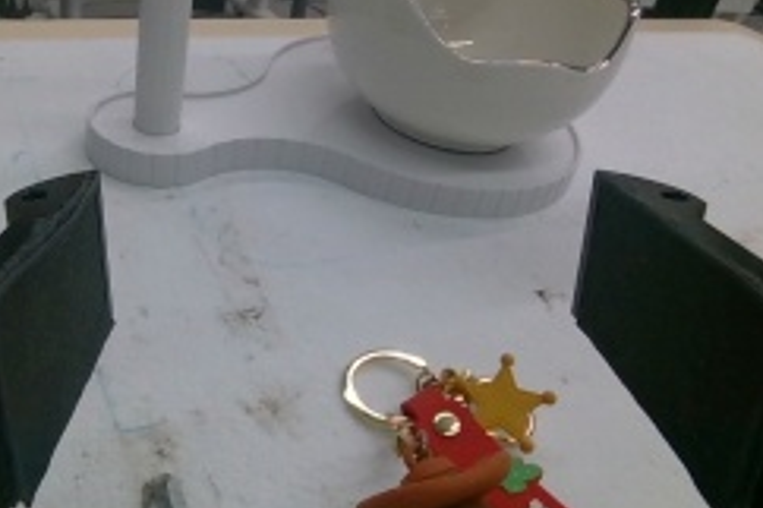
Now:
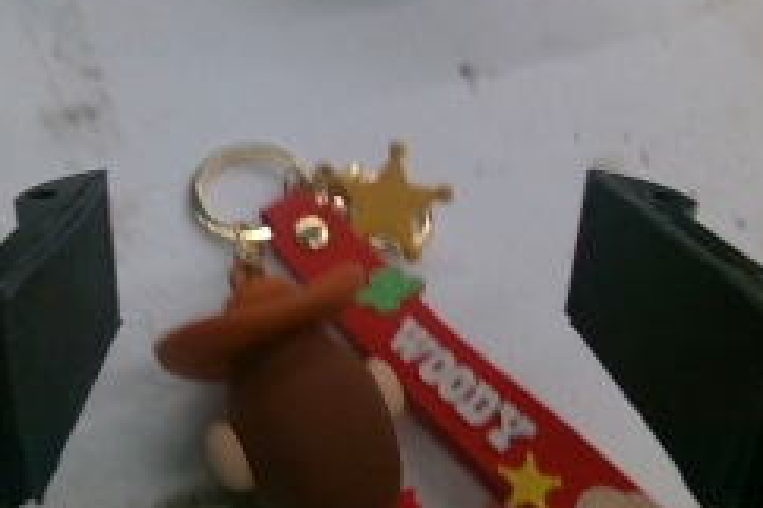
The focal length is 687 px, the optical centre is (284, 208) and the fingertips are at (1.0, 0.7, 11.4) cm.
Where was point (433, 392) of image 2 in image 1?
out of view
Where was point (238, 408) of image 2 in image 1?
out of view
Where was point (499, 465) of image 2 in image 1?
out of view
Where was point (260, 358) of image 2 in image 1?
out of view
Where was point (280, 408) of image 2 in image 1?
out of view
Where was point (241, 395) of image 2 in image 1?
out of view
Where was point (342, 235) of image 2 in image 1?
[472, 426]
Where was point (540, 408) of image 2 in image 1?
out of view
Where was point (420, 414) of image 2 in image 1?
out of view
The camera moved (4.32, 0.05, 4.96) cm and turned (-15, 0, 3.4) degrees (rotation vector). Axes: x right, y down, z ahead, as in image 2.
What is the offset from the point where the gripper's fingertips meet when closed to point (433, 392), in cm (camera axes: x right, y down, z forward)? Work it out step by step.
In image 1: out of view, so can't triangulate
Estimated depth ≈ 13.0 cm
Right of the camera = (x − centre x) × depth ÷ focal length = (433 − 284) × 13.0 ÷ 687 = 2.8 cm
Down from the camera = (y − centre y) × depth ÷ focal length = (392 − 208) × 13.0 ÷ 687 = 3.5 cm
From the fingertips = (right, down, depth) − fingertips = (2.8, 3.5, 13.0) − (1.0, 0.7, 11.4) = (1.8, 2.8, 1.6) cm
Between the fingers? no
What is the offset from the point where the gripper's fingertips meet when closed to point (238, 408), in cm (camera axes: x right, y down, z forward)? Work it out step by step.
In image 1: out of view, so can't triangulate
Estimated depth ≈ 12.0 cm
Right of the camera = (x − centre x) × depth ÷ focal length = (238 − 284) × 12.0 ÷ 687 = -0.8 cm
Down from the camera = (y − centre y) × depth ÷ focal length = (408 − 208) × 12.0 ÷ 687 = 3.5 cm
From the fingertips = (right, down, depth) − fingertips = (-0.8, 3.5, 12.0) − (1.0, 0.7, 11.4) = (-1.8, 2.8, 0.6) cm
Between the fingers? no
